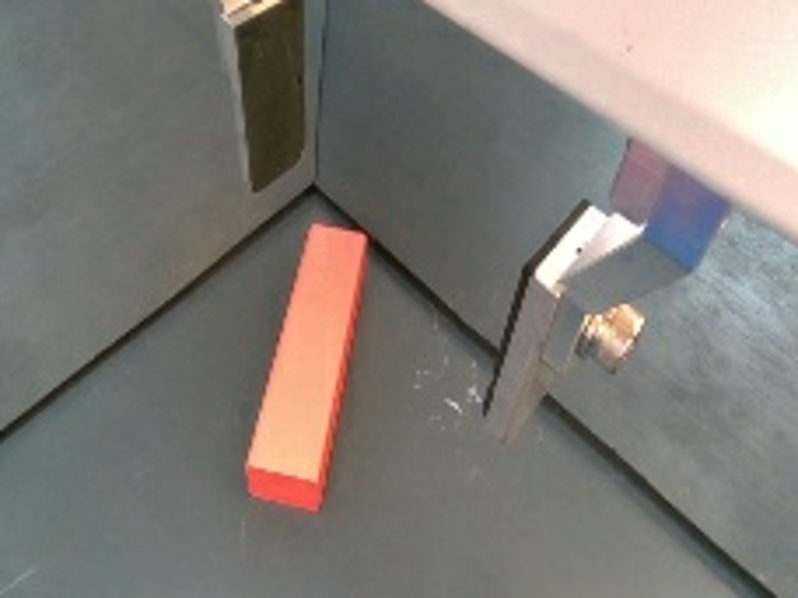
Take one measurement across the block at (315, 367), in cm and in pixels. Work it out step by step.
True size ≈ 4.3 cm
Edge pixels: (273, 359), (345, 373)
Apparent size = √((345 − 273)² + (373 − 359)²) = 73 px
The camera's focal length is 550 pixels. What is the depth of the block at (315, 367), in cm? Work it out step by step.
Depth = focal length × true size ÷ apparent size = 550 × 4.3 ÷ 73 = 32.4 cm
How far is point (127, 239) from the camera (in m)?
0.354
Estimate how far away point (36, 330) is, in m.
0.328
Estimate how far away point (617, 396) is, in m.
0.317
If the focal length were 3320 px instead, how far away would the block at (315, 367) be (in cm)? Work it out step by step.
Depth = focal length × true size ÷ apparent size = 3320 × 4.3 ÷ 73 = 195.6 cm
